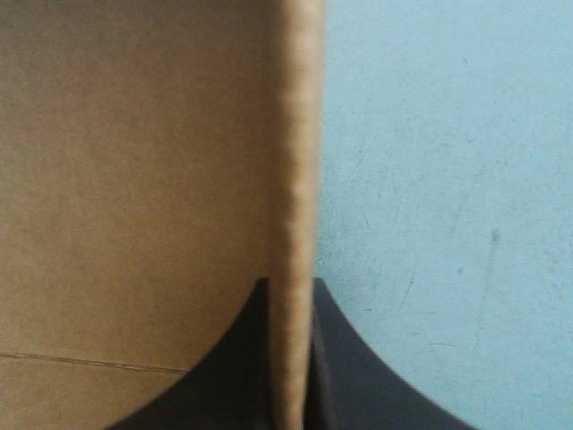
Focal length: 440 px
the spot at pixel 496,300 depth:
33 centimeters
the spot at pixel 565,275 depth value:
33 centimeters
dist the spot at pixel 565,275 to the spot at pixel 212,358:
34 centimeters
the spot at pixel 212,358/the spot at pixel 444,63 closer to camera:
the spot at pixel 212,358
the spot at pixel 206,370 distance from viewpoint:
8 centimeters
